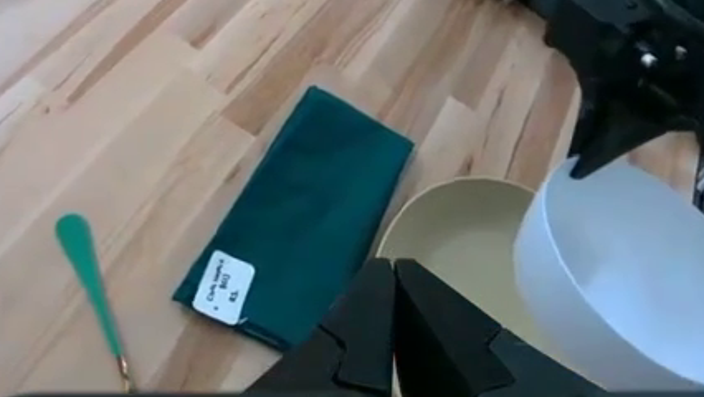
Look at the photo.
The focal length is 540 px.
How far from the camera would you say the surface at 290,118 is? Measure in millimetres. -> Roughly 487 millimetres.
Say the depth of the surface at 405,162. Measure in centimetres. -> 51.0 centimetres or so.
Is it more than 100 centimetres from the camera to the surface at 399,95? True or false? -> False.
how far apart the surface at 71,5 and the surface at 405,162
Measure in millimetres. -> They're about 332 millimetres apart.
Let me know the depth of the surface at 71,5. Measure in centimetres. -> I'd say 46.9 centimetres.
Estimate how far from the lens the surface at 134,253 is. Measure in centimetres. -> 40.3 centimetres.
